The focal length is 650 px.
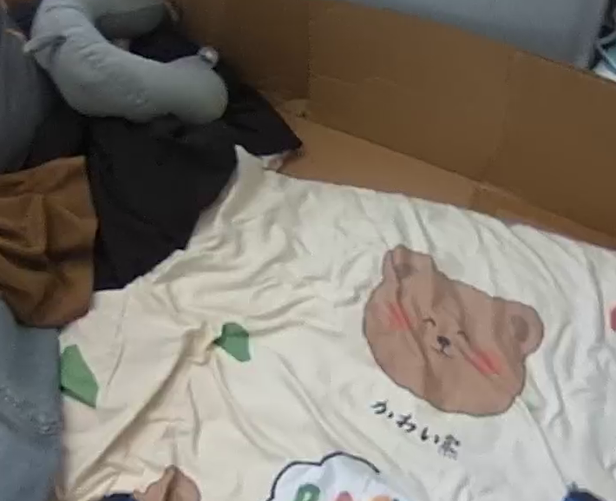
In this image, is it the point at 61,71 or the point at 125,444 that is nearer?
the point at 125,444

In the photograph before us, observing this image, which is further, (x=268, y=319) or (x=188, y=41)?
(x=188, y=41)

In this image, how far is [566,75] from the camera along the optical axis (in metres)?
0.730

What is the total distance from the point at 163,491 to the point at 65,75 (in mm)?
503

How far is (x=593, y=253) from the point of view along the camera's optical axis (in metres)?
0.776

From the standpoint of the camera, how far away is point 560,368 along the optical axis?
0.659 metres

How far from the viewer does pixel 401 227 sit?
31.34 inches

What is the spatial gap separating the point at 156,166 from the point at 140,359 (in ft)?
0.771

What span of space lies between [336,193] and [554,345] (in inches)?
13.60

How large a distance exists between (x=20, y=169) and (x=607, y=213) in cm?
77.3

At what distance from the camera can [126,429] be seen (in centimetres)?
59.0

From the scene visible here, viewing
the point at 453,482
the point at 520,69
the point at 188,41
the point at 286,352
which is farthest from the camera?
the point at 188,41

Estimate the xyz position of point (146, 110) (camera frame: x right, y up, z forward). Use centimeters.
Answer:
(-19.9, 17.6, 75.6)

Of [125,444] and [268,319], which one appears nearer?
[125,444]

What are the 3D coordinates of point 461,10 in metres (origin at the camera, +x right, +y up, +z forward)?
(0.197, 0.325, 0.790)

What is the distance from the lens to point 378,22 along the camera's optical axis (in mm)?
825

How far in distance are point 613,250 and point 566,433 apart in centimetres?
29.4

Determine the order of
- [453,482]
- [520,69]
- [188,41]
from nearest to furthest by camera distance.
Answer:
1. [453,482]
2. [520,69]
3. [188,41]

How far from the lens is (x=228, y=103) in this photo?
907 millimetres

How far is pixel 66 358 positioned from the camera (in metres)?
0.632

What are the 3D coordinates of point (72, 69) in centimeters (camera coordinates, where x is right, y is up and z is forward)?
(-28.8, 22.7, 72.2)

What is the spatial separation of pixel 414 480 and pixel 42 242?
475mm

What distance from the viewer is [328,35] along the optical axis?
0.876 meters
